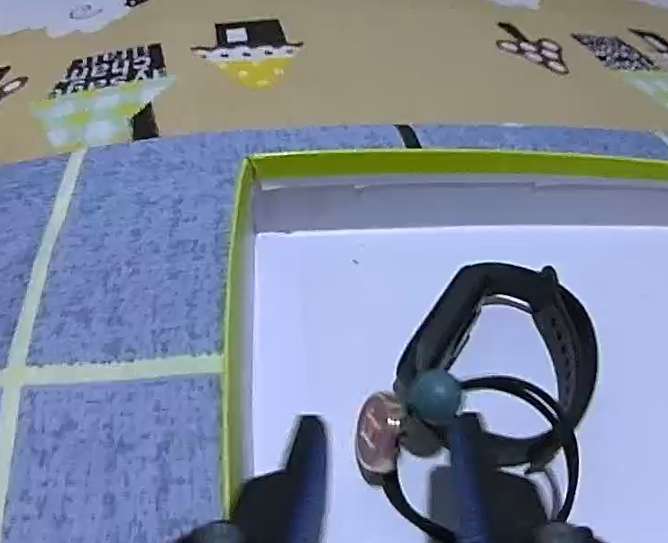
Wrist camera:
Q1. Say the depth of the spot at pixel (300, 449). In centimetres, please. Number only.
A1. 10.6

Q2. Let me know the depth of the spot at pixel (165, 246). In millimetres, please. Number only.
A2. 201

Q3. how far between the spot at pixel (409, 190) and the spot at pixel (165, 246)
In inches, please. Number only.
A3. 3.7

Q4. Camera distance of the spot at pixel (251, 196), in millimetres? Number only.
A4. 188

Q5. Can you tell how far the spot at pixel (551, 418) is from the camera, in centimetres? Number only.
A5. 14.8

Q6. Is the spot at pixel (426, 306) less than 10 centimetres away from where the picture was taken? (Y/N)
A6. N

